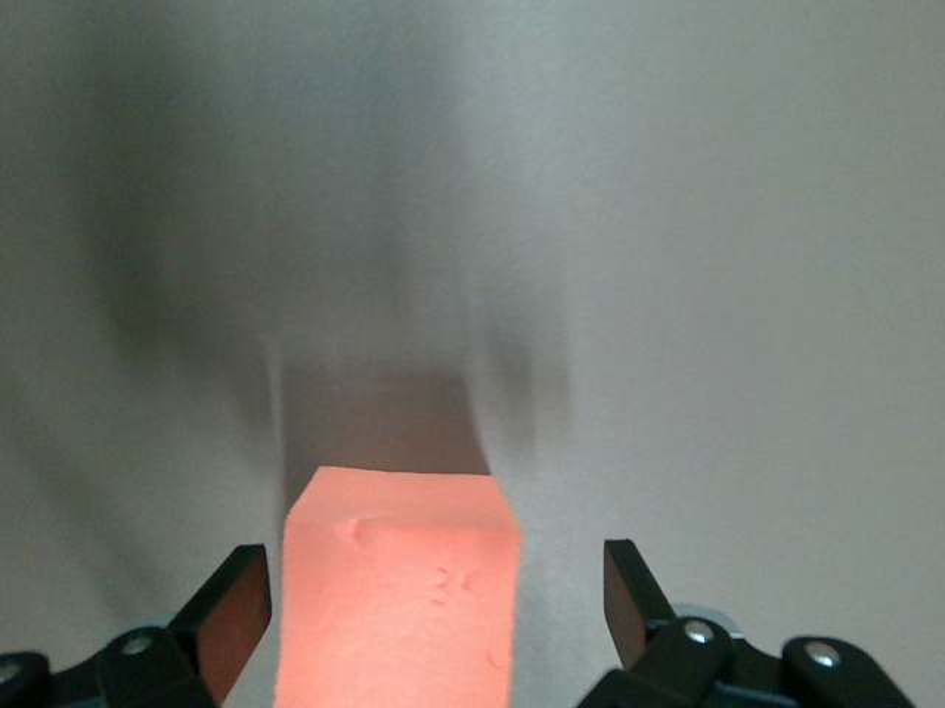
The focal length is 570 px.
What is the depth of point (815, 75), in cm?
20.5
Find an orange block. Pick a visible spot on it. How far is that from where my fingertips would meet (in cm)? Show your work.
Where the fingertips would meet: pixel (438, 564), depth ~ 16.4 cm
Orange block: pixel (402, 559), depth ~ 14.8 cm
Ahead = object depth - fingertip depth = 14.8 - 16.4 = -1.6 cm
Right of the fingertips ~ -0.8 cm
Down from the fingertips ~ -0.7 cm
Distance = sqrt(ahead**2 + right**2 + down**2) = sqrt((-1.6)**2 + (-0.8)**2 + (-0.7)**2) = 1.9 cm
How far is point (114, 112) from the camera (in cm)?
18.2
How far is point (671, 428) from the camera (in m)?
0.206
